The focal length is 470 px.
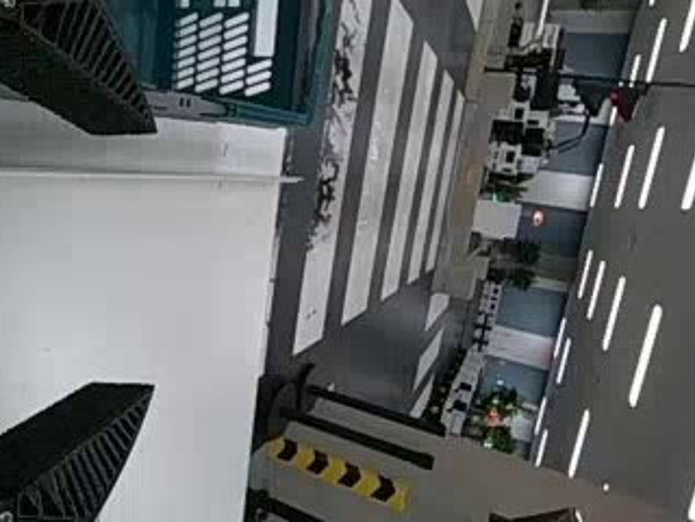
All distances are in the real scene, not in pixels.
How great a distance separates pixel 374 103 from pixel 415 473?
2.276 metres

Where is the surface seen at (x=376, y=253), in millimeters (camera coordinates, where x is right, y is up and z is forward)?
(231, 62, 3828)

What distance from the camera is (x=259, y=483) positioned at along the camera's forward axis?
2.617 m

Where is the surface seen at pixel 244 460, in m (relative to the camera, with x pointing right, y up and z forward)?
(-0.165, -0.318, 0.745)

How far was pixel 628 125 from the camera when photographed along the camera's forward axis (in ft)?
34.385

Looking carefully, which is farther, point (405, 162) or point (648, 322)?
point (648, 322)

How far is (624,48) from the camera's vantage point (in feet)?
41.382

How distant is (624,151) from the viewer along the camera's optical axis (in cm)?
1020.1

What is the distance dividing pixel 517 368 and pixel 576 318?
11.370 ft

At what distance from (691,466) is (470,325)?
32.919ft

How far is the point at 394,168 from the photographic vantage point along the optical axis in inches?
149.99

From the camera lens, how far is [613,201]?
10.279 meters

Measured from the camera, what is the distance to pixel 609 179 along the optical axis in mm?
11560

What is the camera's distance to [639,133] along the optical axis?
358.13 inches

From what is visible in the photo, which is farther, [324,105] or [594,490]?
[594,490]

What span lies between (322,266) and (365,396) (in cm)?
210.1

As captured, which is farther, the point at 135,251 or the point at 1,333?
the point at 135,251

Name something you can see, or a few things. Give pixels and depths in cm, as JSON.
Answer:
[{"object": "crate", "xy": [302, 66], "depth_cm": 37.9}]
